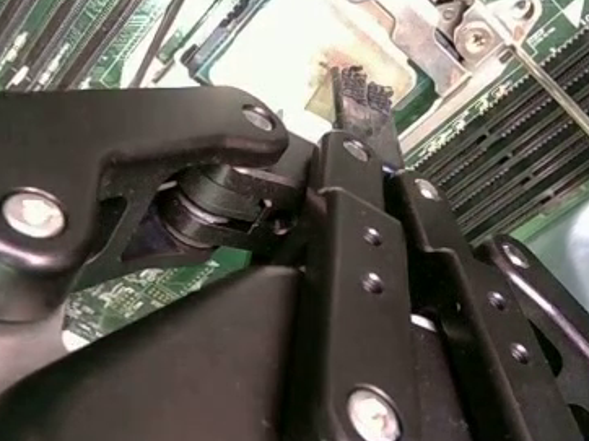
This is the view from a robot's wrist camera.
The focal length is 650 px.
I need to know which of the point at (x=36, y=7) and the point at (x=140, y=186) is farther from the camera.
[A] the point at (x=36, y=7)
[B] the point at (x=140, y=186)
A
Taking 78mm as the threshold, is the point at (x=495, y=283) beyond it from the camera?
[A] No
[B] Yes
B
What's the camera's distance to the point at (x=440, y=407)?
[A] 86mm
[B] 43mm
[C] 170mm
A
